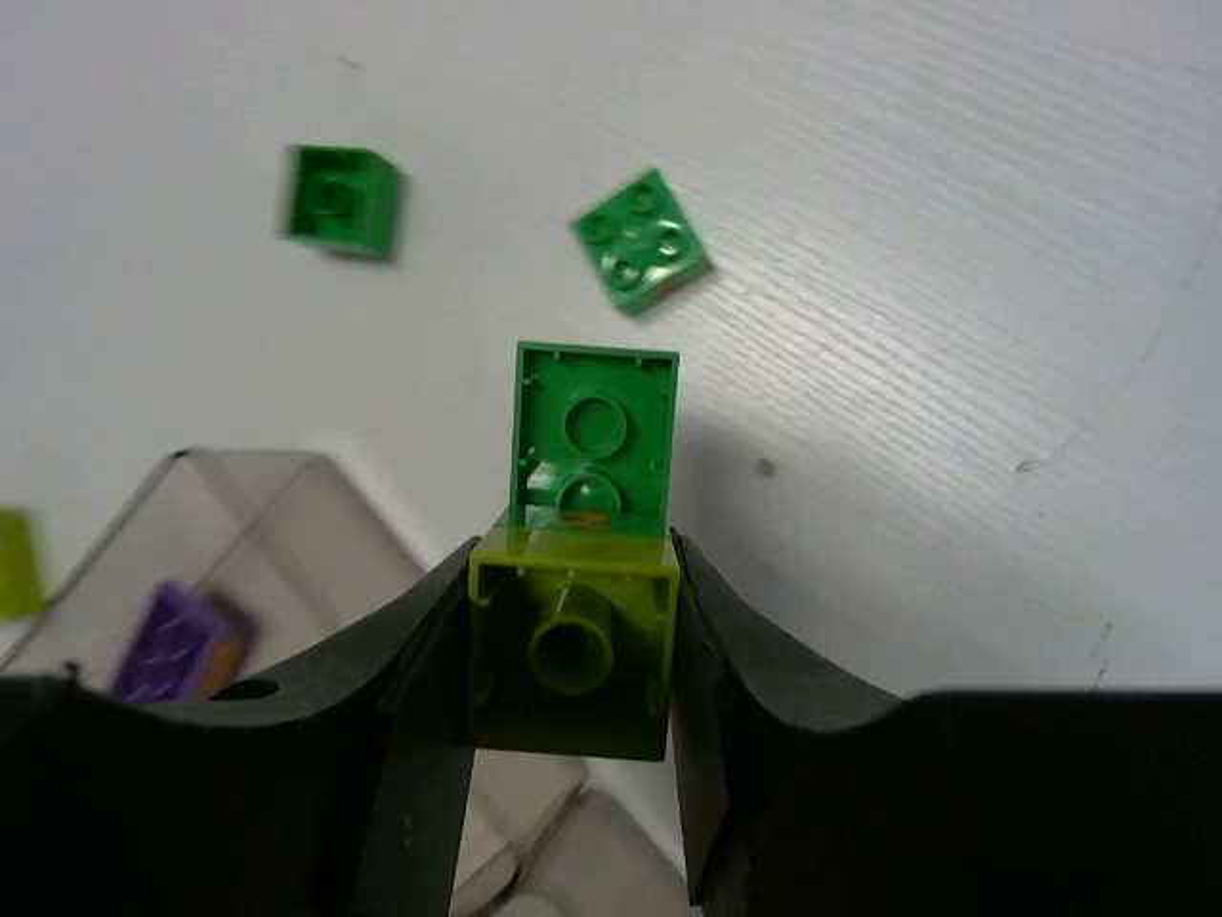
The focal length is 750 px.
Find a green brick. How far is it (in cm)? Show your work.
Position in the image: (642, 247)
Edge pixels: (612, 196), (670, 295)
Span in pixels = √((670 − 612)² + (295 − 196)²) = 115 px
Physical span ≈ 3.3 cm
Distance = focal length × physical span / span in pixels = 750 × 3.3 / 115 = 21.5 cm
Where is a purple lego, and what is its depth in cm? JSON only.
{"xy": [188, 648], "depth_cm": 25.7}
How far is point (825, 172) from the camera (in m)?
0.219
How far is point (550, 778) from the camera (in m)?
0.249
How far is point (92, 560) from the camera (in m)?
0.220
